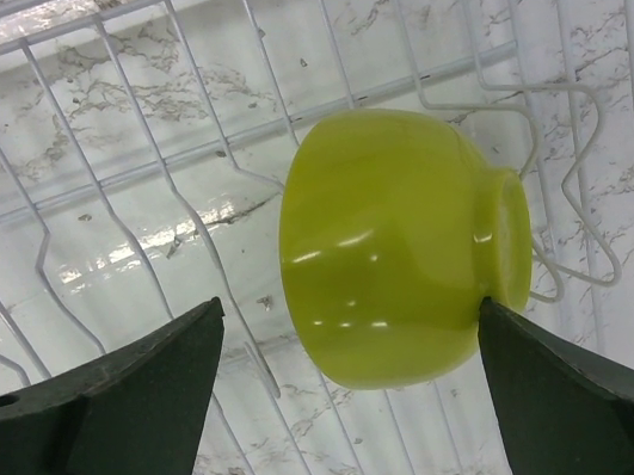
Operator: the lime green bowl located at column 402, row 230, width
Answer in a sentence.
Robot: To grasp the lime green bowl located at column 402, row 230, the gripper must open about 8.5 centimeters.
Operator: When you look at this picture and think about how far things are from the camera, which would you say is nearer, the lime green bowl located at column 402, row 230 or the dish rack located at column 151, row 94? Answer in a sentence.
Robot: In this photo, of the lime green bowl located at column 402, row 230 and the dish rack located at column 151, row 94, the one closer to the camera is the lime green bowl.
